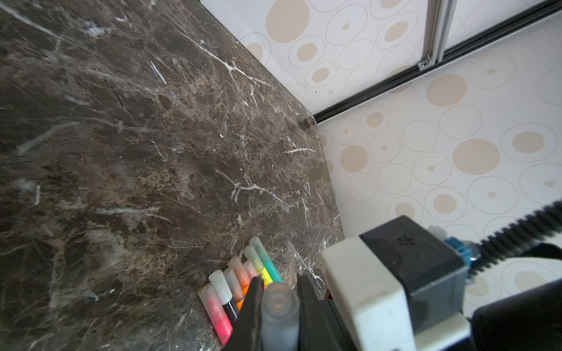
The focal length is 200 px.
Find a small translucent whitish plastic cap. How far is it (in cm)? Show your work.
Position in the image: (217, 279)
Opposite edges: (213, 272), (228, 301)
Size in the image = √((228 - 213)² + (301 - 272)²) = 33 px
Physical size ≈ 3.5 cm
Distance from the camera = focal length · physical size / size in the image = 200 · 3.5 / 33 = 21.2 cm
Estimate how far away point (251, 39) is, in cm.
48.5
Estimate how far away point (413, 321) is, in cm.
7.2
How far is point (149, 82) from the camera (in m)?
0.222
